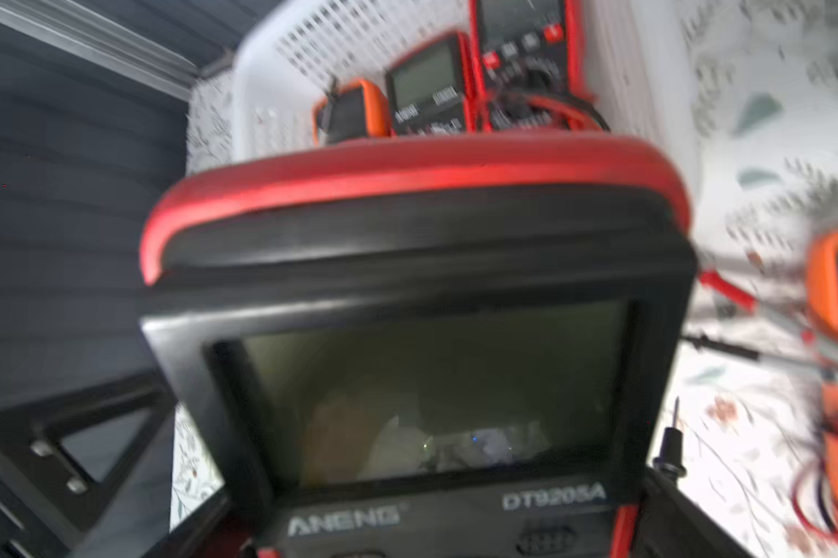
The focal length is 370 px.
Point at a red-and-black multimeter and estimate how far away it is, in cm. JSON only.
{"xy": [526, 19], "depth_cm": 27.3}
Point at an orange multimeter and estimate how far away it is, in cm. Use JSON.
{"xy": [350, 115], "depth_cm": 36.6}
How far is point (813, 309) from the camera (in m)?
0.206
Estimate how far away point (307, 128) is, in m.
0.420
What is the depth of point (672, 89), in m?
0.180
